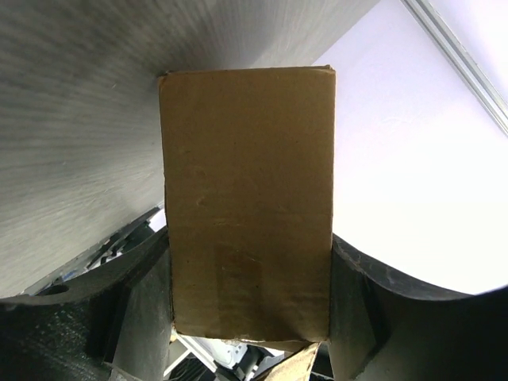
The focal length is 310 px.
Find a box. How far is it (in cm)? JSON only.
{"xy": [248, 134], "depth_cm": 10.4}
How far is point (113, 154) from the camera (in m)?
0.14
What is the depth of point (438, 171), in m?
0.81
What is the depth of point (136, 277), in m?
0.09
